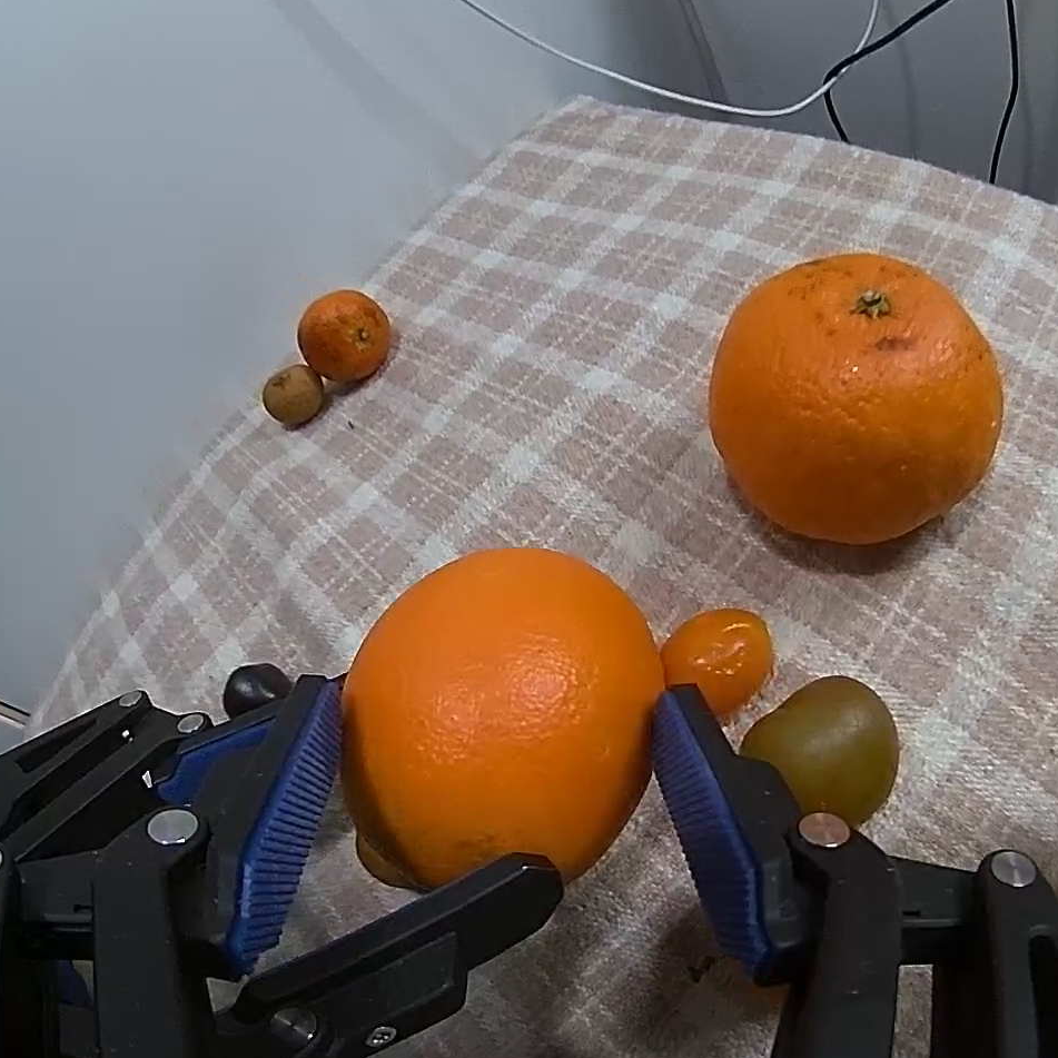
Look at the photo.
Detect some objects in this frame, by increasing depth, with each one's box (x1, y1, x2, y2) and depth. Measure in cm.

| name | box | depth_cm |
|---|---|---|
| small brown fruit | [740, 676, 900, 828] | 11.9 |
| small brown fruit | [261, 364, 325, 427] | 28.1 |

